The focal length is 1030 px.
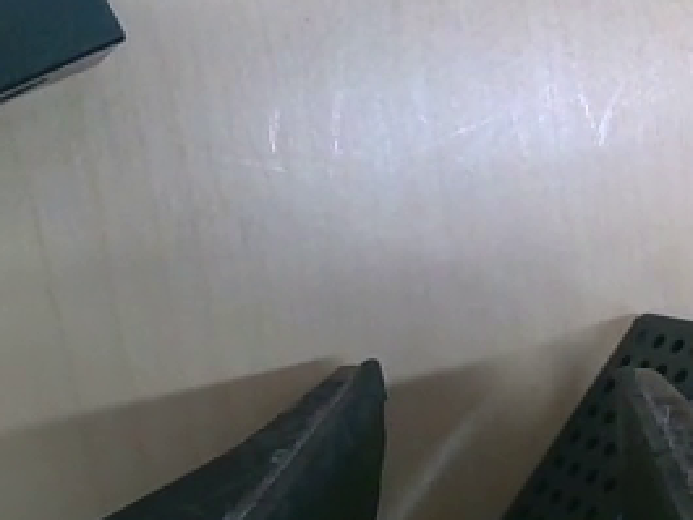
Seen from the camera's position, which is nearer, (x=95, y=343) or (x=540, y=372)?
(x=95, y=343)

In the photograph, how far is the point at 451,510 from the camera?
15.9 cm

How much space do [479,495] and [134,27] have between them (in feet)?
0.279

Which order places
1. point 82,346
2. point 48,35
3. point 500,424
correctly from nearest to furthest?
point 48,35 → point 82,346 → point 500,424

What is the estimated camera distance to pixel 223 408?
5.78 inches

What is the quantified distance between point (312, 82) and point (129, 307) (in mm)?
40

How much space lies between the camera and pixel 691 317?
0.566ft

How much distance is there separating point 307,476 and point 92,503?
0.159 ft

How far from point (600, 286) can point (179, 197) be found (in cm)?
6.9

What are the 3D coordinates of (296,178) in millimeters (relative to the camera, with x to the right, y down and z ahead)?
(-7, -11, 148)

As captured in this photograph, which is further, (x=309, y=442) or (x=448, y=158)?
(x=448, y=158)

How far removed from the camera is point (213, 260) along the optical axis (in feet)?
0.476

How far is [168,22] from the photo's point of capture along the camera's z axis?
0.465 feet

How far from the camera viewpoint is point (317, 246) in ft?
0.492

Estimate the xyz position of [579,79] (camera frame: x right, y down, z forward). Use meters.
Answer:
(0.038, -0.029, 0.163)

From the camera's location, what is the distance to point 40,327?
13.9cm

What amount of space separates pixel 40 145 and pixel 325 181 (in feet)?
0.122

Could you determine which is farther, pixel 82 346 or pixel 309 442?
pixel 82 346

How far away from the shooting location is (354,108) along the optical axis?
0.151 metres

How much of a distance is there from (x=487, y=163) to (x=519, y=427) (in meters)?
0.042

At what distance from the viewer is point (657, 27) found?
167 mm

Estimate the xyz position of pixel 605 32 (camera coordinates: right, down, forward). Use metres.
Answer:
(0.042, -0.037, 0.164)

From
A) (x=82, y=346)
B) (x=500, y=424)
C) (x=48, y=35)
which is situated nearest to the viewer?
(x=48, y=35)
